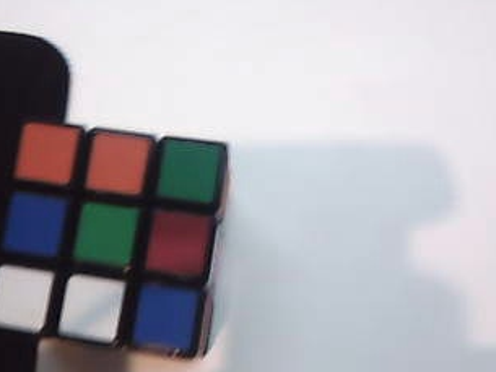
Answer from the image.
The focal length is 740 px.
the cube at pixel (x=114, y=213) depth from viewpoint (cm) ... 19.2
the cube at pixel (x=114, y=213) - width (cm) ... 5.5
